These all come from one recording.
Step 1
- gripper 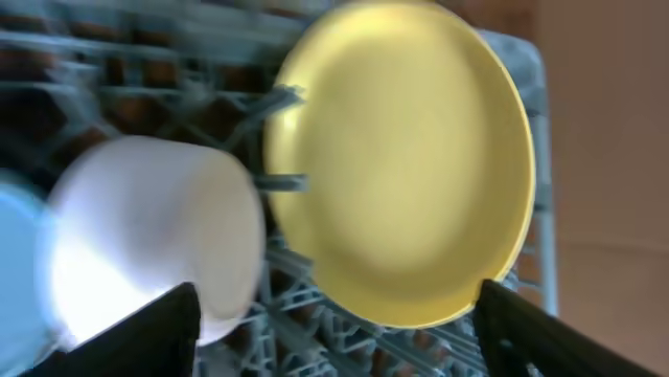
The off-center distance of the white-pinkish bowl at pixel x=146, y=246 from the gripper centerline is 0.078 m left.
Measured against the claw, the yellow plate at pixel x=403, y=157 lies right.
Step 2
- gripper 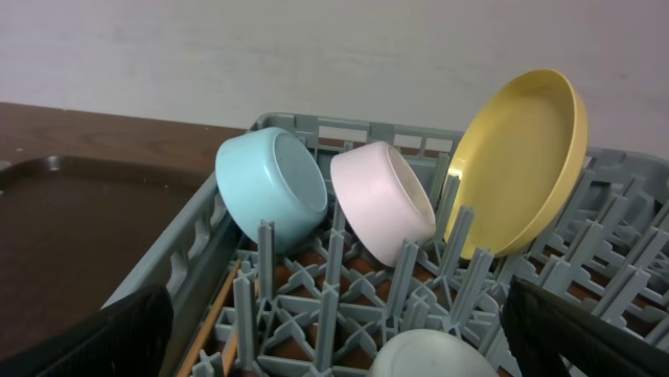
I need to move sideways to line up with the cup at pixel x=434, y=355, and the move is 0.045 m right.
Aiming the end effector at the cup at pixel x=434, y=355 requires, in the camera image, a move down.
